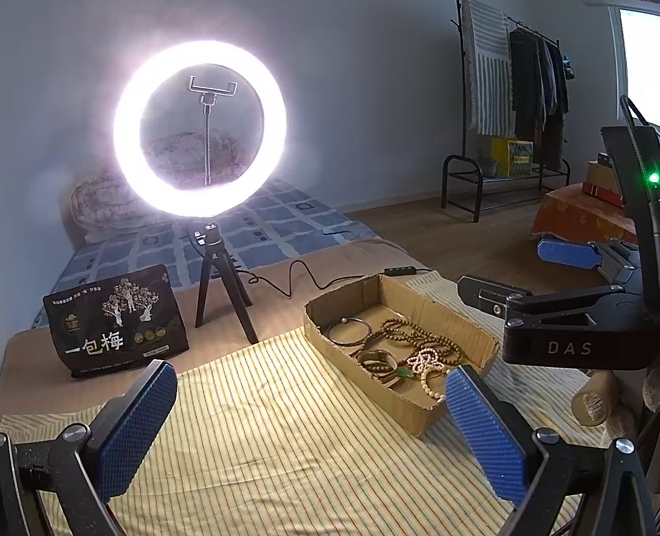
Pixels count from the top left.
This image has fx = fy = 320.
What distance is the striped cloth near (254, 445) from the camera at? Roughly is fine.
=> It's 34cm away.
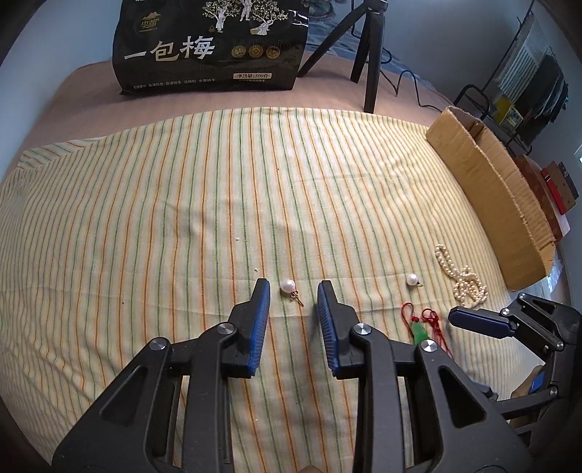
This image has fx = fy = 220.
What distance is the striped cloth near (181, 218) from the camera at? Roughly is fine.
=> It's 14cm away.
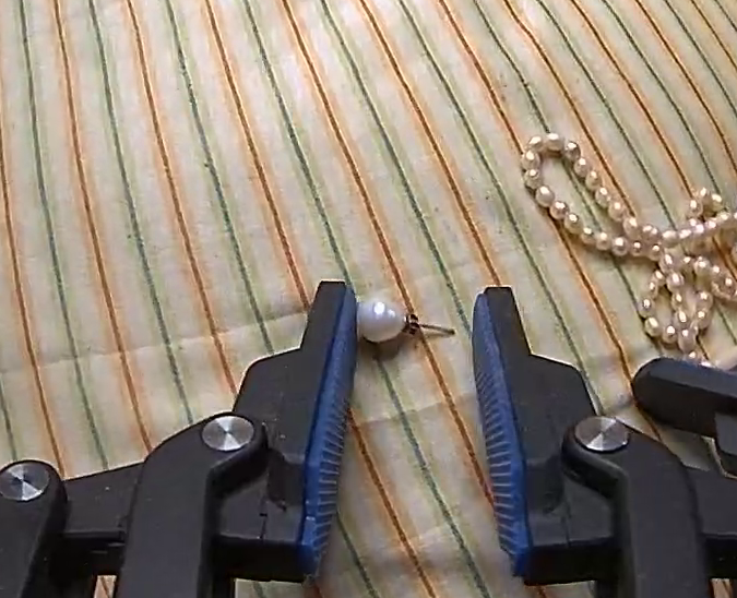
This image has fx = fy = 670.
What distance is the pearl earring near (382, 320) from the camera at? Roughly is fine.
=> It's 13cm away.
